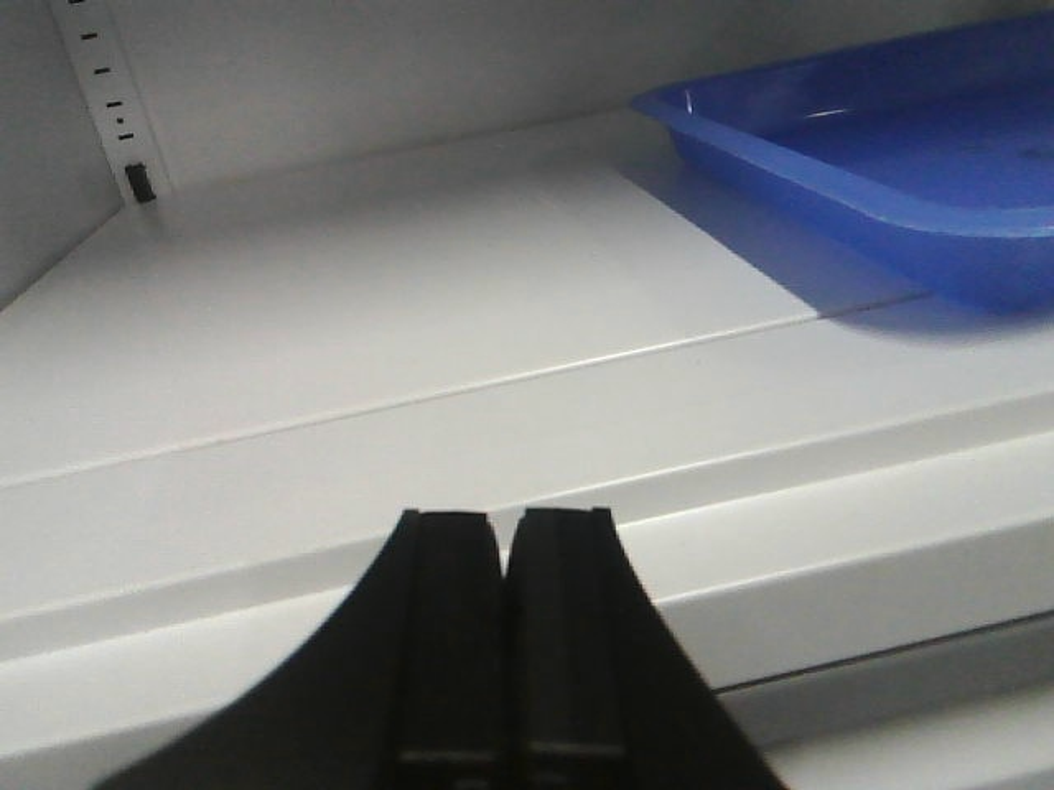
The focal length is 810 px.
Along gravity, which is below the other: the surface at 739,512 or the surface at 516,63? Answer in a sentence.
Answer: It's the surface at 739,512.
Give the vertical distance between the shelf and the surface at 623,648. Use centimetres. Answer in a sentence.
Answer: It's 3.5 cm up.
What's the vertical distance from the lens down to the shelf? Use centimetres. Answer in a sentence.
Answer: It's 10.0 cm up.
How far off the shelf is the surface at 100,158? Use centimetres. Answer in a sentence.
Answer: Its height is 2.8 cm.
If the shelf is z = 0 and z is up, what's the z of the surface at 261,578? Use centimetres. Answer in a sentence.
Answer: Its height is 0.0 cm.
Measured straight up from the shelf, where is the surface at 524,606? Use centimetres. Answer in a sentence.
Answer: It's 3.5 cm up.
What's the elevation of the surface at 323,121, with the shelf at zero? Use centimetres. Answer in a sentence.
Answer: Its height is 2.2 cm.
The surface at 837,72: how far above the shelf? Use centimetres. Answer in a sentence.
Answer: It's 2.1 cm up.
